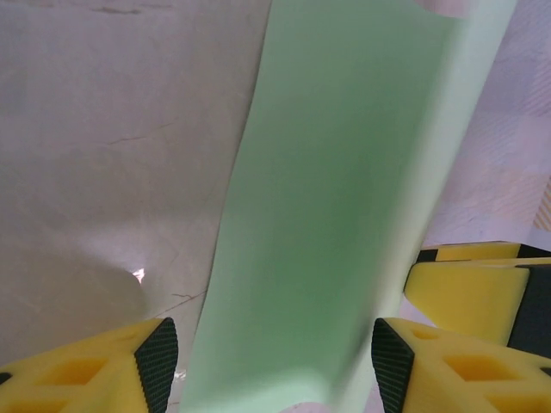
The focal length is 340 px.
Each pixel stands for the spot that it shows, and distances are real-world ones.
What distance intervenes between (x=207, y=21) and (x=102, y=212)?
2.14 inches

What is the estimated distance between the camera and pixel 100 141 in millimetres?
77

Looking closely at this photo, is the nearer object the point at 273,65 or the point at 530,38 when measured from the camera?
the point at 273,65

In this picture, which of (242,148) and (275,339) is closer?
(242,148)

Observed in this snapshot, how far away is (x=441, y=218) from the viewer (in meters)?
0.238

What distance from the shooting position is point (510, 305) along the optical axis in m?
0.103

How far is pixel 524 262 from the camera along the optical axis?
0.115 metres

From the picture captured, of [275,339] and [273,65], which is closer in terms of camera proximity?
[273,65]

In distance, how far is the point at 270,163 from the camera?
0.113 metres

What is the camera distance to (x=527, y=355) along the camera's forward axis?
66 mm

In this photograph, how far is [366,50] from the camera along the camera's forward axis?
0.411 ft

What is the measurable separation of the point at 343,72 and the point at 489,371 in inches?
3.90

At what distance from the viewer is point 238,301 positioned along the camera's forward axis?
12.1 centimetres

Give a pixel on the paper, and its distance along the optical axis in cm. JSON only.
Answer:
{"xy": [344, 172], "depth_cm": 13.7}

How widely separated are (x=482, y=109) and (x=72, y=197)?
0.827ft

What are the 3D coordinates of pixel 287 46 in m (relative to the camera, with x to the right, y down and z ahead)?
(0.005, -0.050, 0.103)

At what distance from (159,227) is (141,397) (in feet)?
0.137

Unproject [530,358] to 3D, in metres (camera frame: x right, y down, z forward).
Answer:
(0.051, 0.030, 0.066)
